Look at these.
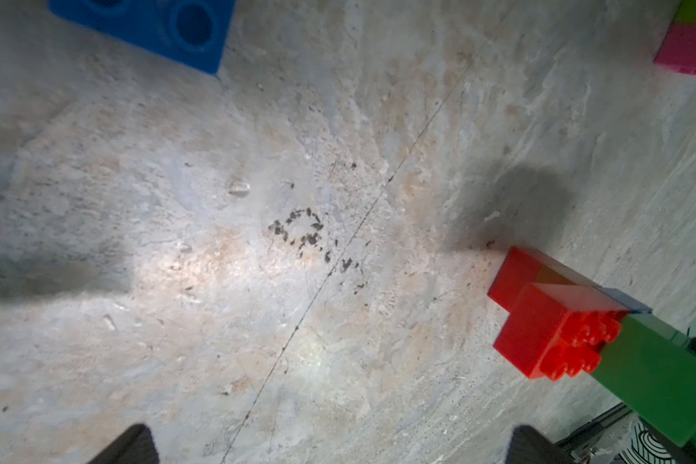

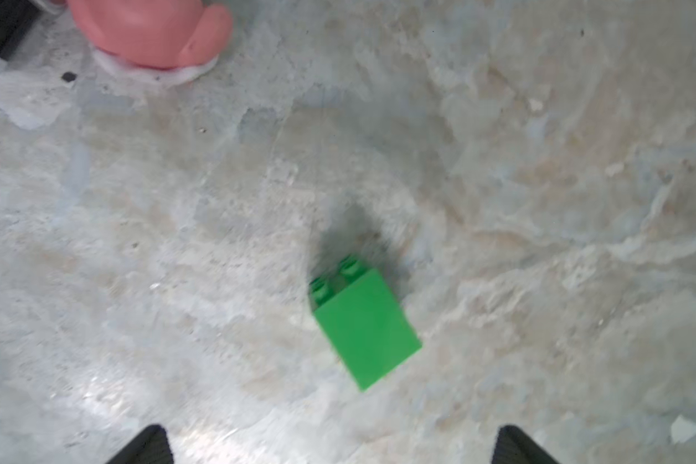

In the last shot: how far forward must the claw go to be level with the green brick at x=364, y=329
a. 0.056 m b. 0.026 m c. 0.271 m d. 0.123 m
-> a. 0.056 m
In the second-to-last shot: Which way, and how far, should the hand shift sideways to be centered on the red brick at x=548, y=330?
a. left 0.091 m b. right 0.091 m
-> b. right 0.091 m
